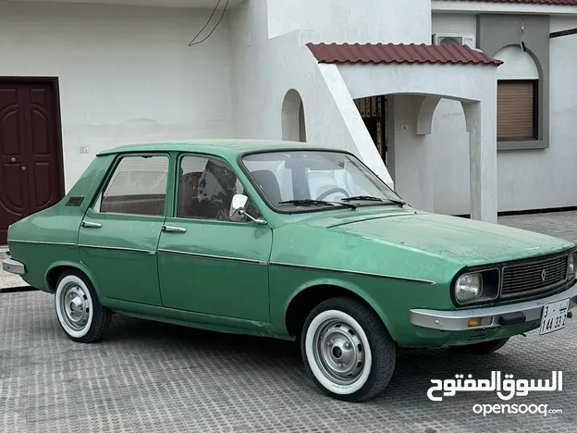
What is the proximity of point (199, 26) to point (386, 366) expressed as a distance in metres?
10.4

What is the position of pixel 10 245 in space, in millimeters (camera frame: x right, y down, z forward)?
(-2548, 267, 7172)

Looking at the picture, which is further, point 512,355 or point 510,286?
point 512,355

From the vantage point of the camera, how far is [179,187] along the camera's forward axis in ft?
19.5

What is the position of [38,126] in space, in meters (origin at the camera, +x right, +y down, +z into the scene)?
(-4.19, -1.51, 13.11)

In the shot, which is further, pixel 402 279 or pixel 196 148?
pixel 196 148

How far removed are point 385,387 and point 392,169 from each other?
10604 millimetres

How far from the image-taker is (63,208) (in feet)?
22.4

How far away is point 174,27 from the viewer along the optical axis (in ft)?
45.1

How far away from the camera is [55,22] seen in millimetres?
12984

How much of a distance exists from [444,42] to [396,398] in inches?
472

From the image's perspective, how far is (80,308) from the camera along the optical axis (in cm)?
662

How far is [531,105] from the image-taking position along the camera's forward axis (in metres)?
16.9

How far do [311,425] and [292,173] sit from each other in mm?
1954

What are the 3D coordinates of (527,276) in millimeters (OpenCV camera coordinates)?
(1464, 365, 4789)

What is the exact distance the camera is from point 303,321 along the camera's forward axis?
17.4 ft

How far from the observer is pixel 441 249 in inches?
183

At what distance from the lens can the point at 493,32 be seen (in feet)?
52.7

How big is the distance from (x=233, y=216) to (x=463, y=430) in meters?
2.15

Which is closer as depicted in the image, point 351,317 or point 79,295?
point 351,317

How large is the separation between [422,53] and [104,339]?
24.4 ft
